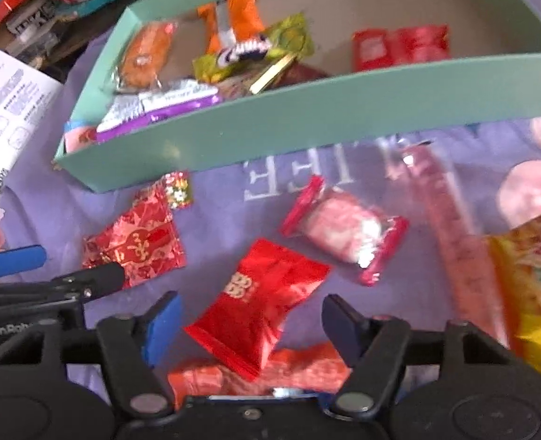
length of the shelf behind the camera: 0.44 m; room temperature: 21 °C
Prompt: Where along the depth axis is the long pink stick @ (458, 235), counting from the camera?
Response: The long pink stick @ (458, 235) is at a depth of 162 mm.

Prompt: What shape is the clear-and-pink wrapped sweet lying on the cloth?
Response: It is a rounded oblong with flattened, crimped ends.

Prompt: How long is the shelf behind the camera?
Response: The shelf behind the camera is 0.44 m long.

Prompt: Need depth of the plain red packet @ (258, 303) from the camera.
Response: The depth at the plain red packet @ (258, 303) is 174 mm.

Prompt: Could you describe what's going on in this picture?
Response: A black gripper reaches in from the bottom over a purple cloth scattered with wrapped items, mostly red and pink. Behind them is a green open container holding more colourful packets.

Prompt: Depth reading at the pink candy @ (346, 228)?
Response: The pink candy @ (346, 228) has a depth from the camera of 186 mm.

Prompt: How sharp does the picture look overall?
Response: Somewhat soft and slightly blurry

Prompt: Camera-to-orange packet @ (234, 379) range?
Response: In camera coordinates, the orange packet @ (234, 379) has a depth of 165 mm.

